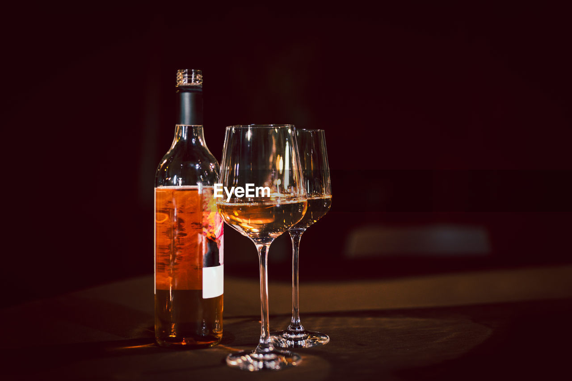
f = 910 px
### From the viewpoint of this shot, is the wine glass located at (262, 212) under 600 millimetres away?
no

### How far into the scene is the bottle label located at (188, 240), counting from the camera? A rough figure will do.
981 millimetres

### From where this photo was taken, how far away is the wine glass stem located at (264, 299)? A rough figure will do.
927 millimetres

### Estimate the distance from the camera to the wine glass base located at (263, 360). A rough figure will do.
913 millimetres

